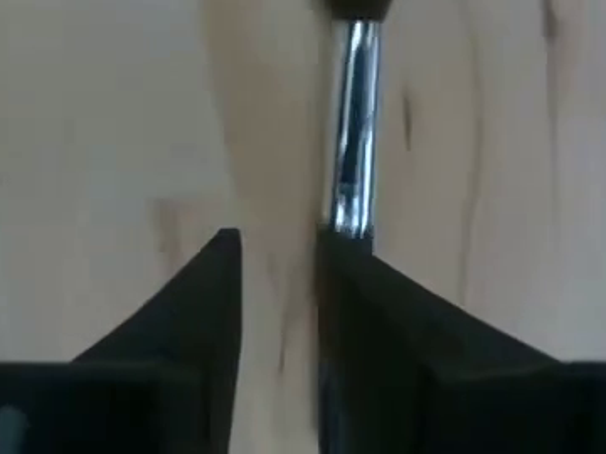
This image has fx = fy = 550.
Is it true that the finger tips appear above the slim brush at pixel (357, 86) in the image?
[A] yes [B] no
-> [B]
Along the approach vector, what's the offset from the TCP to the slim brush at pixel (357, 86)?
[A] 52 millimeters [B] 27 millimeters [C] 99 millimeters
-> [B]
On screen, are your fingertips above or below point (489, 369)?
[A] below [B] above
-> [B]
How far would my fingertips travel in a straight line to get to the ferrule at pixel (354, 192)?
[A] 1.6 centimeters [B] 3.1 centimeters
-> [B]
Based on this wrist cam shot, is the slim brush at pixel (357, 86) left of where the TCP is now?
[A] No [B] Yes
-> [A]
